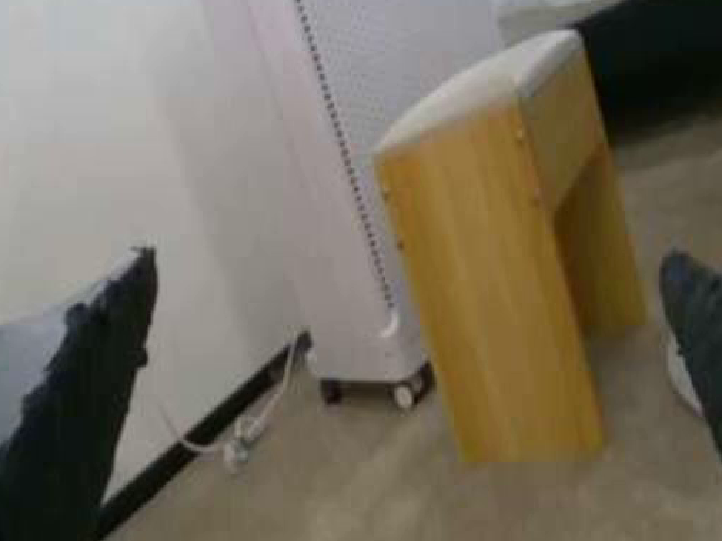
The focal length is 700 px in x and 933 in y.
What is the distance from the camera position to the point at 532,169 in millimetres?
905

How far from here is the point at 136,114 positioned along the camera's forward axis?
1655 mm

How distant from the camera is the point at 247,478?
144.0 centimetres

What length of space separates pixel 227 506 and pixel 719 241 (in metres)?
1.041

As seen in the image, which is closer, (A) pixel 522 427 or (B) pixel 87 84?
(A) pixel 522 427

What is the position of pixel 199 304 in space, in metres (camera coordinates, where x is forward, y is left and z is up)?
(1.733, 0.409, -0.064)

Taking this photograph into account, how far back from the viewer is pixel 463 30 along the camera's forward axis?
1468 mm

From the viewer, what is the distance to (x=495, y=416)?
1.047 meters

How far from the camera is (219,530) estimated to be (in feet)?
4.272

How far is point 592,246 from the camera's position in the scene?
3.987 ft

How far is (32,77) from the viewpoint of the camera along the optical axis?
1.501 meters

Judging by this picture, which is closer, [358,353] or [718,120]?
[358,353]

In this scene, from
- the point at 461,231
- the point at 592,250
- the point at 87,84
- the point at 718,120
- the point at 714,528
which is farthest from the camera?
the point at 718,120

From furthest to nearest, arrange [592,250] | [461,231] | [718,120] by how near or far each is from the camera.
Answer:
[718,120] > [592,250] > [461,231]

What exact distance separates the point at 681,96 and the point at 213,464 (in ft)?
5.264

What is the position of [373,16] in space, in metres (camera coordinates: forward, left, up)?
(1.311, -0.020, 0.358)

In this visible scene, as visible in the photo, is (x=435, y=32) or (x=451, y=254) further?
(x=435, y=32)

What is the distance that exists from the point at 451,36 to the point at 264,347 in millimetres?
808

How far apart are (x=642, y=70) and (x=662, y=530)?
161.1 centimetres

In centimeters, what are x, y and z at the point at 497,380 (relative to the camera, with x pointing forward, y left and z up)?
(102.7, -20.0, -12.2)

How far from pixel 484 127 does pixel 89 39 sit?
1070mm

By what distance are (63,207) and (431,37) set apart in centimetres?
84.4

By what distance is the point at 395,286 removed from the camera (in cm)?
133.4
